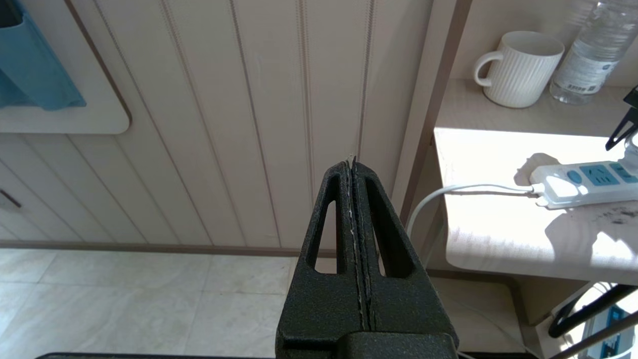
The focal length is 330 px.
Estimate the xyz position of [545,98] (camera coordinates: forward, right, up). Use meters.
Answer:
(0.552, 0.386, 0.138)

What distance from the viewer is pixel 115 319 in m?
1.00

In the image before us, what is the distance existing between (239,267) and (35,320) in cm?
65.1

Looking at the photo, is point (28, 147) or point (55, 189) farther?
point (55, 189)

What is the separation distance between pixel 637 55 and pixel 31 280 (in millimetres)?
1704

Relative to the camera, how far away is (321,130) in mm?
741

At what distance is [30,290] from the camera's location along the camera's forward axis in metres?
1.08

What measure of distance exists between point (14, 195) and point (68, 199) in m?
0.16

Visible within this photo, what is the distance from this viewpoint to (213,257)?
1.13 meters

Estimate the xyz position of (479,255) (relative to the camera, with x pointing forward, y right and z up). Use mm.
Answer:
(389, 193, -92)

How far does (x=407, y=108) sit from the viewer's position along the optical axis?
68.6cm

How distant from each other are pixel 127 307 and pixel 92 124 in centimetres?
61.0

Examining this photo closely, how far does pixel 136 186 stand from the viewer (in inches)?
35.51

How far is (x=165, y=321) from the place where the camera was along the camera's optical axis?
0.99 meters

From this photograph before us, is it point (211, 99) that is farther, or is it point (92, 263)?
point (92, 263)

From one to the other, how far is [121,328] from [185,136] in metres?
0.66

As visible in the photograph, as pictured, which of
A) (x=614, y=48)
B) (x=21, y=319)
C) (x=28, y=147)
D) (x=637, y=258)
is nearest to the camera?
(x=637, y=258)

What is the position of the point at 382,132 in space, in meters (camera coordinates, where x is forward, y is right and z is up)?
(0.736, 0.143, 0.106)

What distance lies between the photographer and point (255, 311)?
3.292ft

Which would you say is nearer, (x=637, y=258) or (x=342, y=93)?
(x=637, y=258)

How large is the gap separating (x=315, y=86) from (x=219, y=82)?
19.5 centimetres

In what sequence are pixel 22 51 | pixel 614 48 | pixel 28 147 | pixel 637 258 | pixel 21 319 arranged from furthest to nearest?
pixel 21 319 > pixel 28 147 > pixel 22 51 > pixel 614 48 > pixel 637 258

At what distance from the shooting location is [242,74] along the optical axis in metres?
0.65
